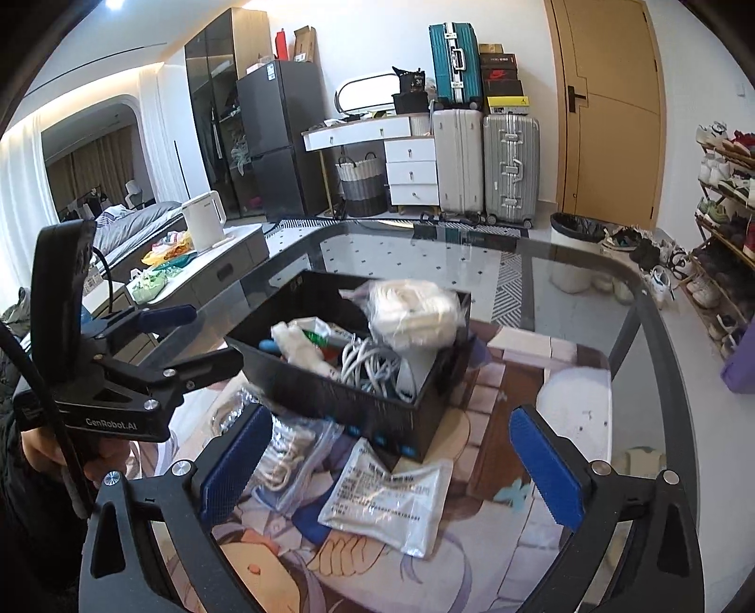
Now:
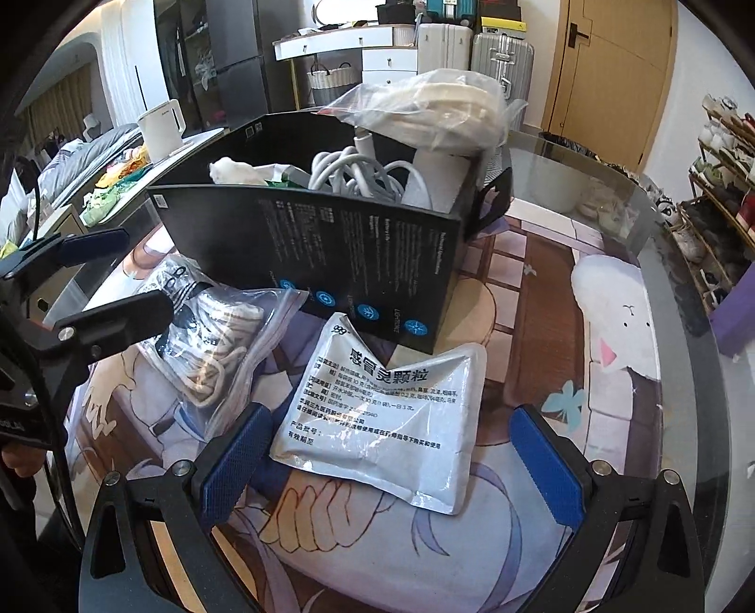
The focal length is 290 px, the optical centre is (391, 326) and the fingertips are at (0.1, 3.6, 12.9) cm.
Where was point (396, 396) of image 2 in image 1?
[395, 489]
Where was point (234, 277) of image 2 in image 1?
[291, 405]
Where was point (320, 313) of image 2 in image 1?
[351, 436]
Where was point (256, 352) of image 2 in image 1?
[312, 461]
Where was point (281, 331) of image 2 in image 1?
[328, 449]
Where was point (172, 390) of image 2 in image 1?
[252, 477]
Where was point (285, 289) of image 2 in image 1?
[329, 422]
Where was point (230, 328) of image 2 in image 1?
[294, 445]
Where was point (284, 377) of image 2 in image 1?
[328, 475]
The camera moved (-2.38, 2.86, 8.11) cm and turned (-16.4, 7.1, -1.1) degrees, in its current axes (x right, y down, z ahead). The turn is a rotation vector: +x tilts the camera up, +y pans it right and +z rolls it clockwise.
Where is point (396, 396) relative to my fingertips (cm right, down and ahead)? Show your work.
Match in image 1: (395, 489)
Lens distortion: noticeable, but triangulation still works here
Without the rotation = (395, 489) rotated by (16.4, -7.1, 1.1) degrees = (358, 393)
Parallax in x = 358 - 396 = -38 px
Pixels from centre = 358 - 391 = -33 px
Depth = (focal length · move right - pixels from centre · move ahead) / parallax = (290 · (-2.38) - (-33) · 8.11) / (-38) = (-690.2 - (-267.63)) / (-38) = -422.57 / (-38) = 11.1 cm
Right of the camera = (x - centre x) · depth / focal length = (396 - 391) · 11.1 / 290 = 0.2 cm
Down from the camera = (y - centre y) · depth / focal length = (396 - 326) · 11.1 / 290 = 2.7 cm
From the fingertips = (right, down, depth) - fingertips = (0.2, 2.7, 11.1) - (0.1, 3.6, 12.9) = (0.1, -0.9, -1.8) cm
Would closing now pinch that exact spot? maybe
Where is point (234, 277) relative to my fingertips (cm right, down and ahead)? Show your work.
Match in image 1: (291, 405)
Lens distortion: too large to triangulate
Estimated depth ≈ 14.5 cm
Right of the camera ≈ -8.9 cm
Down from the camera ≈ -2.8 cm
From the fingertips = (right, down, depth) - fingertips = (-8.9, -2.8, 14.5) - (0.1, 3.6, 12.9) = (-9.0, -6.4, 1.6) cm
Would closing now pinch that exact spot? no
